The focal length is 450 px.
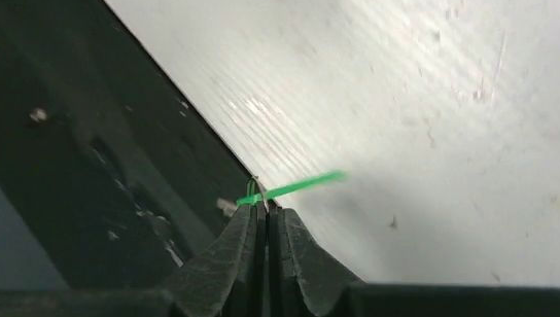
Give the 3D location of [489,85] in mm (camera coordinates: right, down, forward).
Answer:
(94, -32, 200)

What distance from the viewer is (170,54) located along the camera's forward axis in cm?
24.7

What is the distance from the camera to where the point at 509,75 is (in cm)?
19.8

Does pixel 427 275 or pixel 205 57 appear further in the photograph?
pixel 205 57

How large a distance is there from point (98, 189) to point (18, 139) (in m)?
0.066

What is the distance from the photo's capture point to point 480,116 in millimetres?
202

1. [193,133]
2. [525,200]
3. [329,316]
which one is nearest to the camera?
[329,316]

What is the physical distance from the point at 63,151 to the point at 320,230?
0.528ft

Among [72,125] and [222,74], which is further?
[72,125]

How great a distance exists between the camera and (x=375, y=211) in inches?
8.50

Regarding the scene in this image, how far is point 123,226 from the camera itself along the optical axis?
0.255 meters

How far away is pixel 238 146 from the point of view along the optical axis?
0.775 feet

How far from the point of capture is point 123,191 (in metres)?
0.255

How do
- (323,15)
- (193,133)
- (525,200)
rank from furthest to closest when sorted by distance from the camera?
(193,133)
(323,15)
(525,200)

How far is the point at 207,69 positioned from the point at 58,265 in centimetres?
15.1

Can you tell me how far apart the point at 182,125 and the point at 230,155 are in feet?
0.107

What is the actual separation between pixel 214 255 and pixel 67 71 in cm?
21.6

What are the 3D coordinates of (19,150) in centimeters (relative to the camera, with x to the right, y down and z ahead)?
(-16.3, -0.5, 27.5)

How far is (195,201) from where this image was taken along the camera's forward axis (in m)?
0.243

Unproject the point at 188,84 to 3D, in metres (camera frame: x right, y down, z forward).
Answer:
(-0.050, -0.040, 0.244)

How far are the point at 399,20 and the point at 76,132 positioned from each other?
0.191 meters

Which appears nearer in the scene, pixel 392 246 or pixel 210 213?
pixel 392 246

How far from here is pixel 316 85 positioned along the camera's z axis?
223 mm
